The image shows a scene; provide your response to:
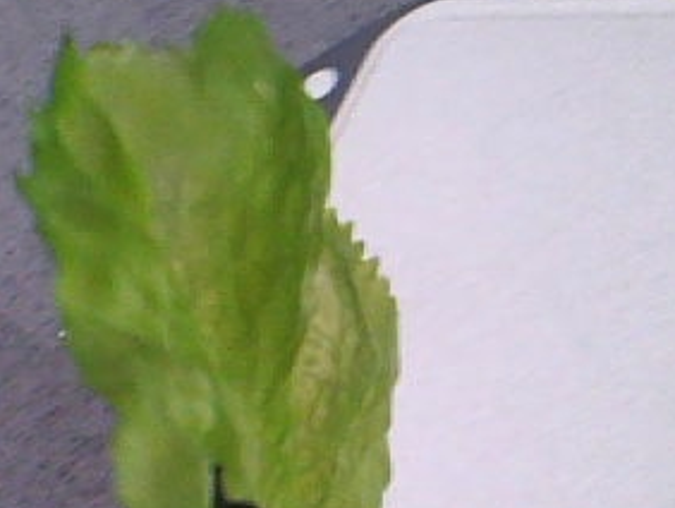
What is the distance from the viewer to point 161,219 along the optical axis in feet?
0.377

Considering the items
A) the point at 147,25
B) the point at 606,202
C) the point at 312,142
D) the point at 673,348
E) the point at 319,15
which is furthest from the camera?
the point at 147,25

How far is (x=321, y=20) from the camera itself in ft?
1.745

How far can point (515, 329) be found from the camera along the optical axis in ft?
1.251

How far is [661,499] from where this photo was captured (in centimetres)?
32.6

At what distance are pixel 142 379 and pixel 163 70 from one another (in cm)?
3.3

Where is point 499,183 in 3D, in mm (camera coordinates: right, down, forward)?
(54, -24, 418)

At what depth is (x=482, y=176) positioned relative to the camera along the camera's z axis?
1.390 feet

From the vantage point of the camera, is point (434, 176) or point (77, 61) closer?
point (77, 61)

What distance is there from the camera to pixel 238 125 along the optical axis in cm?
12.6

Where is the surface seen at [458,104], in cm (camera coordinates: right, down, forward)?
(4.4, -5.5, 44.9)

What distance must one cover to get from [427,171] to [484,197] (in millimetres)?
30

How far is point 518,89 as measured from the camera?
43.7 cm

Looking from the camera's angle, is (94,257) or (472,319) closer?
(94,257)

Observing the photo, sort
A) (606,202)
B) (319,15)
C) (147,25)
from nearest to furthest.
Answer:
(606,202) < (319,15) < (147,25)

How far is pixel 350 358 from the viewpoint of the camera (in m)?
0.142

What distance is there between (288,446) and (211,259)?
2.4 cm

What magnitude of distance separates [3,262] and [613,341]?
31.3 cm

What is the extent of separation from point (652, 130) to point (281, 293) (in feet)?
0.956

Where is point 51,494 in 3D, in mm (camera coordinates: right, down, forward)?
(-112, 95, 455)

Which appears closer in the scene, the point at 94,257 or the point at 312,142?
the point at 94,257

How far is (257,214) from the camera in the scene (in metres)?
0.125

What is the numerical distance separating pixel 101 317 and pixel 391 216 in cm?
32.7
